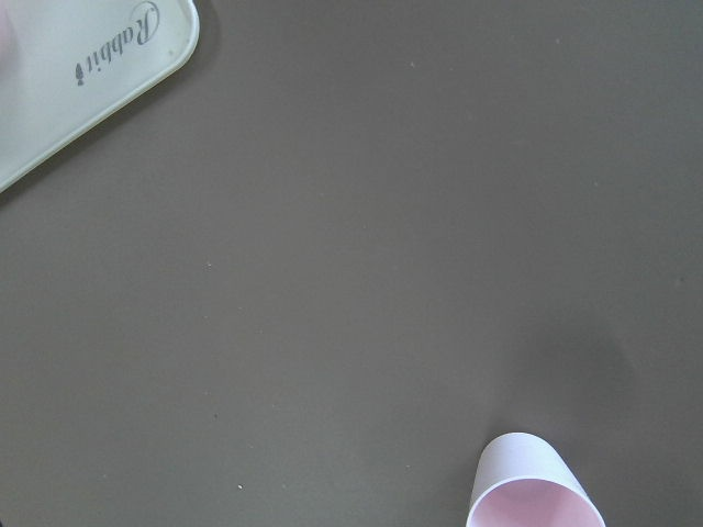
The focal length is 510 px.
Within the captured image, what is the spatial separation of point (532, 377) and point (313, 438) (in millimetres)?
168

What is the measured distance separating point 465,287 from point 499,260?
0.029 meters

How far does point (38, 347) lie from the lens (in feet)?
1.426

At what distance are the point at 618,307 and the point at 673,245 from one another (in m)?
0.052

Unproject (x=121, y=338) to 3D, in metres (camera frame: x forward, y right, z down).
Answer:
(0.417, -0.188, 0.059)

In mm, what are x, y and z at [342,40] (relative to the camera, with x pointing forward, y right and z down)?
(356, -7, -158)

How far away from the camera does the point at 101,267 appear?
41.3 centimetres

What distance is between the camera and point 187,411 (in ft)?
1.351

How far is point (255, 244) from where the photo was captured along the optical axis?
1.262 feet

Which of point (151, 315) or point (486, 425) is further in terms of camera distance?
point (151, 315)

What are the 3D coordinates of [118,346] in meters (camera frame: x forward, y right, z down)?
(0.418, -0.192, 0.066)

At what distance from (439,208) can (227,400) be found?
0.221 metres

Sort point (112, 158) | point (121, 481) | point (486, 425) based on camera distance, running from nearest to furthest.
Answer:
1. point (486, 425)
2. point (112, 158)
3. point (121, 481)

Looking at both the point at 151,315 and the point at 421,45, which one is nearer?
the point at 421,45

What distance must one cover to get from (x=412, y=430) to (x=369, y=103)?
23.8 centimetres

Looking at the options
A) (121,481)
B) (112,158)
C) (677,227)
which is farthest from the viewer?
(121,481)

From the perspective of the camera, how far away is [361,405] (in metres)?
0.381

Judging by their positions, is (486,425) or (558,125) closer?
(558,125)

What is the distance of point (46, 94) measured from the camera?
15.82 inches

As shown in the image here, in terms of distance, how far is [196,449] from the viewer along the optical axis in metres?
0.414

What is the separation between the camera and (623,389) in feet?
1.123

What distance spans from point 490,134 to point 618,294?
0.446 feet

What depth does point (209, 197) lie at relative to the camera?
38.8 cm
